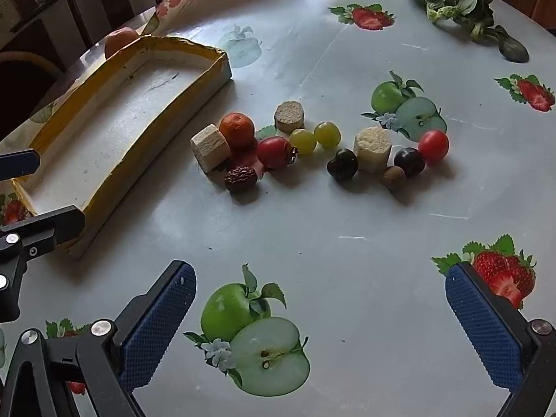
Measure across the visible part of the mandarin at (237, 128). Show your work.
Real span ≈ 3.8 cm
Edge pixels: (228, 113), (248, 146)
Apparent span = √((248 - 228)² + (146 - 113)²) = 39 px
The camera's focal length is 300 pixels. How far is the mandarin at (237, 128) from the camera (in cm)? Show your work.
Depth = focal length · real span / apparent span = 300 · 3.8 / 39 = 29.2 cm
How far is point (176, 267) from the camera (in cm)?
9.6
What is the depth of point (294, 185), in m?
0.27
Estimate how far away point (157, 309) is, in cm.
7.7
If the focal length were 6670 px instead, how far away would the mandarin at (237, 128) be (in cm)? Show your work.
Depth = focal length · real span / apparent span = 6670 · 3.8 / 39 = 649.9 cm
